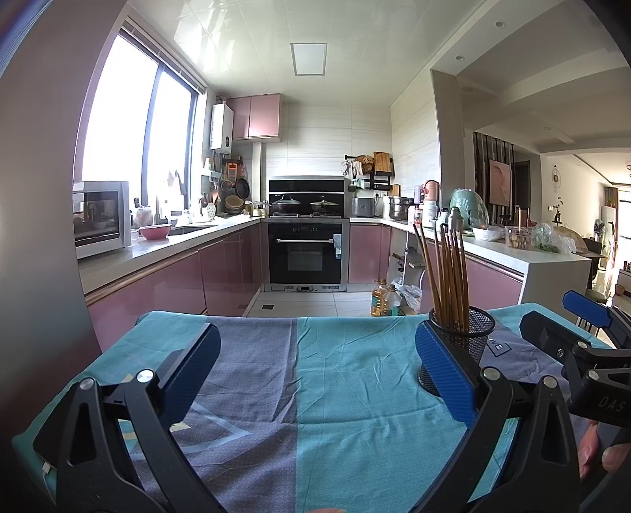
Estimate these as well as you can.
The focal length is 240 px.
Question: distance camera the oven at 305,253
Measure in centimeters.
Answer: 239.7 cm

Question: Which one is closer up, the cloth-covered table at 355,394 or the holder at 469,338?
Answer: the holder

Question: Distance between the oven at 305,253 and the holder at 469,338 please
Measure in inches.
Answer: 86.9 in

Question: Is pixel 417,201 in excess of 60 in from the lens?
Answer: yes

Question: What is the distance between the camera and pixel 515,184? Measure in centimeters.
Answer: 277.4 cm

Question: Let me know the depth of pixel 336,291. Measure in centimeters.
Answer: 249.2 cm

